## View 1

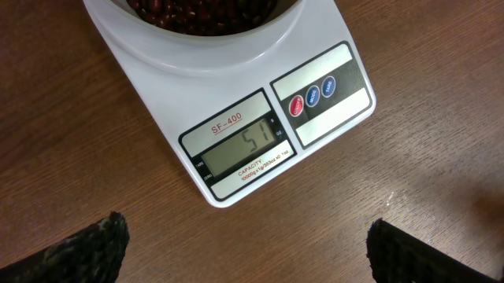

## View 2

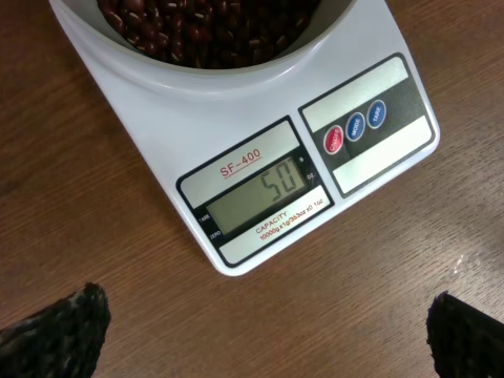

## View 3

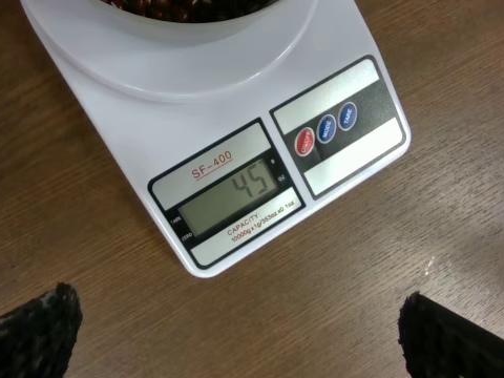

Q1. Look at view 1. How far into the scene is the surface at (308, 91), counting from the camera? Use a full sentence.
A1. In camera coordinates, the surface at (308, 91) has a depth of 7 inches.

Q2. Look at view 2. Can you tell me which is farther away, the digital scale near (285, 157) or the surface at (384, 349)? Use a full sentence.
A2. Of the digital scale near (285, 157) and the surface at (384, 349), the one farther from the camera is the surface at (384, 349).

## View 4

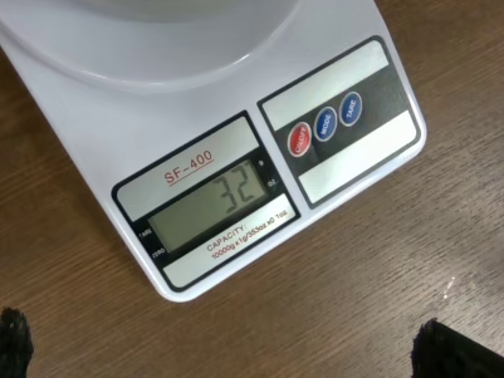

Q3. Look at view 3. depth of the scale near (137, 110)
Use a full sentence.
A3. The depth of the scale near (137, 110) is 6 inches.

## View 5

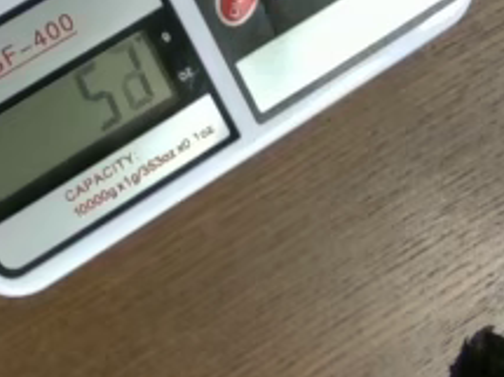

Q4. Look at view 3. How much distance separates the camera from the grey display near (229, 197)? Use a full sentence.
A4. The grey display near (229, 197) lies at roughly 7 inches from the camera.

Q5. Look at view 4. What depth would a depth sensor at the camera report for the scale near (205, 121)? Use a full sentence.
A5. Seen from the camera, the scale near (205, 121) lies at a depth of 7 inches.

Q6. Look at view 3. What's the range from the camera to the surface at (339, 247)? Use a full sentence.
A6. The estimated depth of the surface at (339, 247) from the camera is 8 inches.

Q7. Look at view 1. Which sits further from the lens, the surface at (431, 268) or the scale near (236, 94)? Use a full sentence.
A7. Checking the scale near (236, 94) against the surface at (431, 268), the farther from the camera turns out to be the scale near (236, 94).

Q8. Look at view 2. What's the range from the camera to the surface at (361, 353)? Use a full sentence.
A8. Looking through the camera, the surface at (361, 353) is about 8 inches away.

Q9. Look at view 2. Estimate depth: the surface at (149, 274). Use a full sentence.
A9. From the lens, the surface at (149, 274) is about 8 inches away.

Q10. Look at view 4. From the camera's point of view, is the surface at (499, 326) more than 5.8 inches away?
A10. Yes.

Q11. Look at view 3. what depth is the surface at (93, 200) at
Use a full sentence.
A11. The surface at (93, 200) has a depth from the camera of 7 inches.

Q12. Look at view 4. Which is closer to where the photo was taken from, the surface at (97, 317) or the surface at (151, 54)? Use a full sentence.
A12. Comparing how far the surface at (97, 317) and the surface at (151, 54) are from the camera, the nearer is the surface at (151, 54).

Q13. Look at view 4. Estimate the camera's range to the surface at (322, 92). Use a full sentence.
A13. The surface at (322, 92) appears at a camera distance of 7 inches.

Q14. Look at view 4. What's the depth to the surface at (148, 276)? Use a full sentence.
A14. The surface at (148, 276) is at a depth of 7 inches.

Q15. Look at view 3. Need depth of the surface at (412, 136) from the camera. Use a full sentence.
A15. The camera sees the surface at (412, 136) at a depth of 9 inches.

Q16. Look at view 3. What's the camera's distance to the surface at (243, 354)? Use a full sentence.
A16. Along the camera's viewing axis, the surface at (243, 354) is 8 inches out.

